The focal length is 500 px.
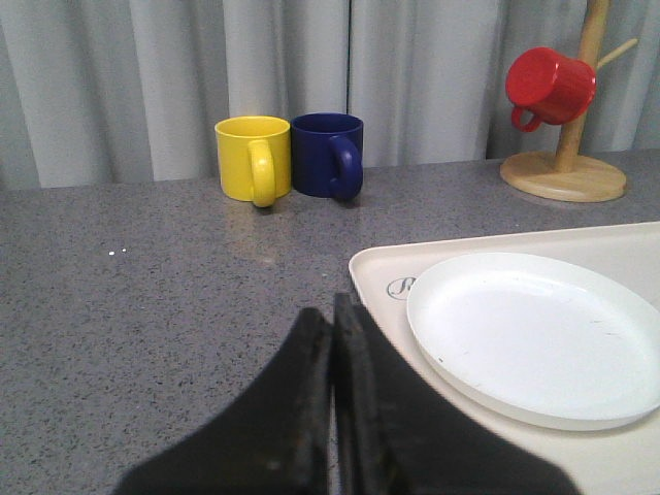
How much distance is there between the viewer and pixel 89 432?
30.6 cm

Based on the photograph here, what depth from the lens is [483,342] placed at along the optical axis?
37.2 centimetres

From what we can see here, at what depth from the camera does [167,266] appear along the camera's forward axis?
47.5 centimetres

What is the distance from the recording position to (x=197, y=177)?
2.205ft

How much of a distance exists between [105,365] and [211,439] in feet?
1.094

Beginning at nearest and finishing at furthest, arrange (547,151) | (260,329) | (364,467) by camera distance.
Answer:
(364,467) → (260,329) → (547,151)

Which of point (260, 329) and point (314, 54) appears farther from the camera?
point (314, 54)

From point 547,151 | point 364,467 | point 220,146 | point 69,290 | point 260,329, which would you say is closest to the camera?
point 364,467

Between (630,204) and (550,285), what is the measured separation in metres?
0.234

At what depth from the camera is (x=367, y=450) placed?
0.243ft

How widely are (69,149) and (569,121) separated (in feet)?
1.956

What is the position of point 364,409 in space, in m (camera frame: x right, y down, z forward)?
(0.005, 0.029, 0.079)

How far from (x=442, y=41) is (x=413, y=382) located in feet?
2.047

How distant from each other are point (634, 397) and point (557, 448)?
72 millimetres

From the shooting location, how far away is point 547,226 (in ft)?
1.768

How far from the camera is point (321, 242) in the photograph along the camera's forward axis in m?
0.513

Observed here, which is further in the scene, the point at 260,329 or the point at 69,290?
the point at 69,290

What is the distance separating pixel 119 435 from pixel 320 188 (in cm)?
36.4

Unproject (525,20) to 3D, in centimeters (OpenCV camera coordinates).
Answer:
(25.2, -26.5, 66.0)

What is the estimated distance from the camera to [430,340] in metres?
0.374

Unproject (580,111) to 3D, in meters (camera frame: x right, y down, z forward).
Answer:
(0.274, -0.124, 0.560)

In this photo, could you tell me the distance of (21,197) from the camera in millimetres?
620

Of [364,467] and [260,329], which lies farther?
[260,329]
